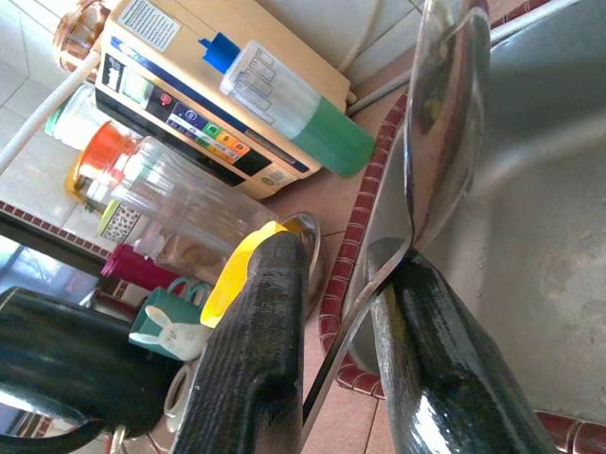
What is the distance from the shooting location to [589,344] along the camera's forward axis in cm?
29.9

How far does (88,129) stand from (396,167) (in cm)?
50.9

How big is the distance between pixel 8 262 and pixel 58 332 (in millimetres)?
464

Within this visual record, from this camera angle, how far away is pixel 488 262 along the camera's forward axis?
1.325 ft

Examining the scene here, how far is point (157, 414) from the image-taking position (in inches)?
20.54

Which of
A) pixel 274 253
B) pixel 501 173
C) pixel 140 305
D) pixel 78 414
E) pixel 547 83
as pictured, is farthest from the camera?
pixel 140 305

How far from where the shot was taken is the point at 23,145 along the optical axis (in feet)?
1.43

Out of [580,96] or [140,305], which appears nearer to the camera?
[580,96]

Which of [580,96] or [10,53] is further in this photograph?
[10,53]

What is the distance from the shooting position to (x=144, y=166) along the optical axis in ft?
1.39

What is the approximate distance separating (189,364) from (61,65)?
437mm

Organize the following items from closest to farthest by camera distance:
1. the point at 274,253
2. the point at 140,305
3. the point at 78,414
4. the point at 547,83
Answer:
1. the point at 274,253
2. the point at 547,83
3. the point at 78,414
4. the point at 140,305

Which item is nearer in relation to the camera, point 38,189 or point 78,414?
point 78,414

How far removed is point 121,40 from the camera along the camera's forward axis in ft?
1.21

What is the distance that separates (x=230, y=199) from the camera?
0.46 metres

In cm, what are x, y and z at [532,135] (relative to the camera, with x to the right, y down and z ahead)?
(24.3, -9.2, 39.9)

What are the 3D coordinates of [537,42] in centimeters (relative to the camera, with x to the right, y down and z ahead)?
(19.8, -15.2, 31.8)

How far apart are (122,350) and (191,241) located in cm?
18.2

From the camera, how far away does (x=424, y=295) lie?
0.07 meters

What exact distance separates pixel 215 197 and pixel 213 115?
9.4 centimetres

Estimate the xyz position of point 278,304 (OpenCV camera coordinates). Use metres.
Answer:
(-0.004, 0.014, 0.066)

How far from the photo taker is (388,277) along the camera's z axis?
7.8cm
